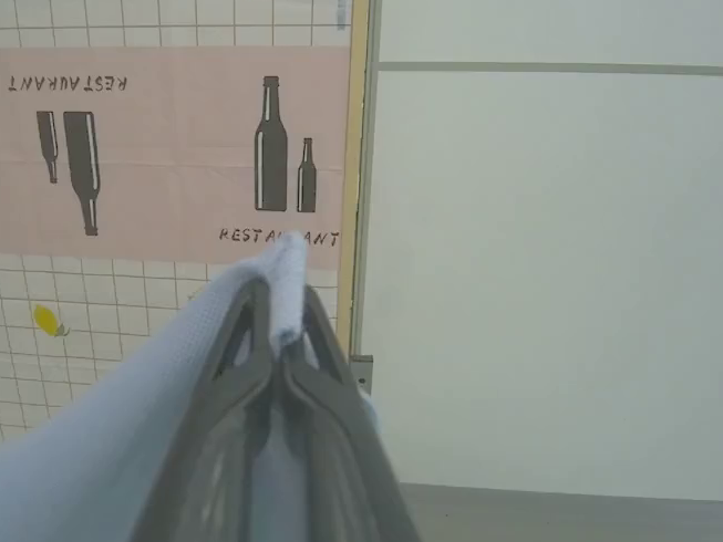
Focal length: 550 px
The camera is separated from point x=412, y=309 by 102.6 centimeters.
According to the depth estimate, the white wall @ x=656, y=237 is 99.4 centimeters from the camera.
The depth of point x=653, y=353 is 107.8 centimeters.
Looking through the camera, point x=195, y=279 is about 80.0 centimeters away.
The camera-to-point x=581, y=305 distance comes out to 103.6 centimeters.
